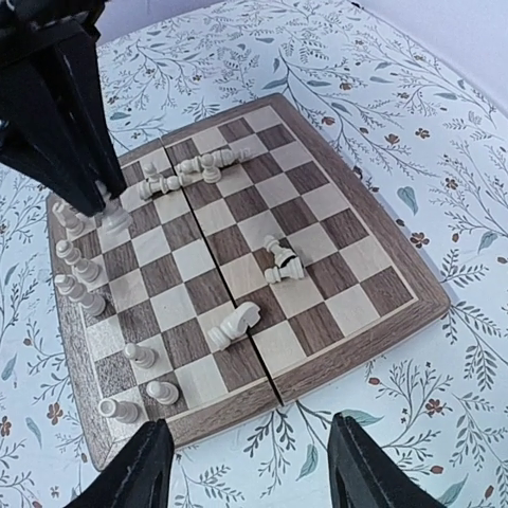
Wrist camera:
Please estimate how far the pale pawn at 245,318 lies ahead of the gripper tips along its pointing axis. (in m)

Roughly 0.134 m.

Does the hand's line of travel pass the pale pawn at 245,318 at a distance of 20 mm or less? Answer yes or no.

No.

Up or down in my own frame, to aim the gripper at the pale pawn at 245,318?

Down.

